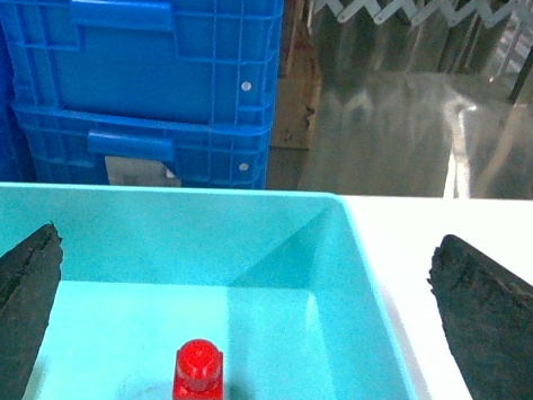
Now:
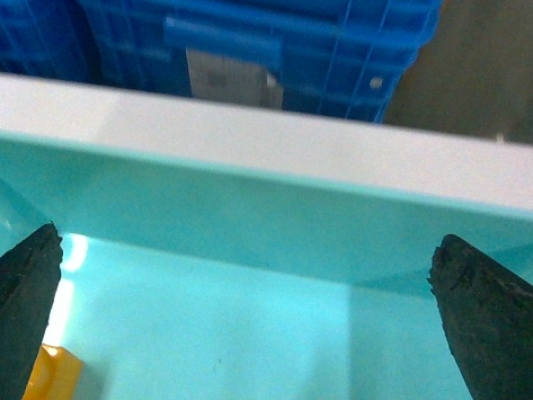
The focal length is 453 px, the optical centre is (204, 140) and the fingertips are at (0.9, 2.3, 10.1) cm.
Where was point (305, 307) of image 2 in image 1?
[195, 305]
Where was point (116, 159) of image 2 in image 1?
[65, 198]
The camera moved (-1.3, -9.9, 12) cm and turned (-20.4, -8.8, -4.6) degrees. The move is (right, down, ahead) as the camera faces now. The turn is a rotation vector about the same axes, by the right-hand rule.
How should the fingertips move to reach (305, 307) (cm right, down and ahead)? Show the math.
In image 1: (195, 305)
Lens distortion: small
Corrected for the turn = (195, 305) rotated by (20.4, 8.8, 4.6) degrees = (258, 139)
Shift in y = 139 - 307 = -168 px
Pixels from centre = 139 - 140 = -1 px
Depth = (focal length * move down - pixels from centre * move ahead) / shift = (453 * (-9.9) - (-1) * 12) / (-168) = (-4484.7 - (-12)) / (-168) = -4472.7 / (-168) = 26.6 cm
Right of the camera = (x - centre x) * depth / focal length = (305 - 204) * 26.6 / 453 = 5.9 cm
Down from the camera = (y - centre y) * depth / focal length = (307 - 140) * 26.6 / 453 = 9.8 cm
Offset = (right, down, depth) - fingertips = (5.9, 9.8, 26.6) - (0.9, 2.3, 10.1) = (5.0, 7.5, 16.5) cm
Would closing now pinch that exact spot? no
